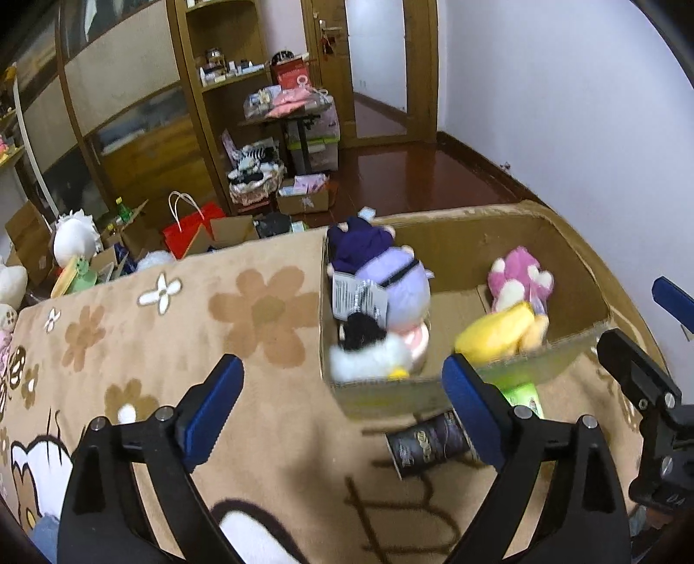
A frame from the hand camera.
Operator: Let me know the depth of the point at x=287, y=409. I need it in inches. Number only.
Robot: 9.5
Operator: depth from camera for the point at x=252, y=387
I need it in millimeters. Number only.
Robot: 257
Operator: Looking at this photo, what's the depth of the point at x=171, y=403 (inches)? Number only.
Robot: 9.6
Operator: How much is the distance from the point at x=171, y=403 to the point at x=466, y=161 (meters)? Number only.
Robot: 1.998
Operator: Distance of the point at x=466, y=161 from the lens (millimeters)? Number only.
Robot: 1600
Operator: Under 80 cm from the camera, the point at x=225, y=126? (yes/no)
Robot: No
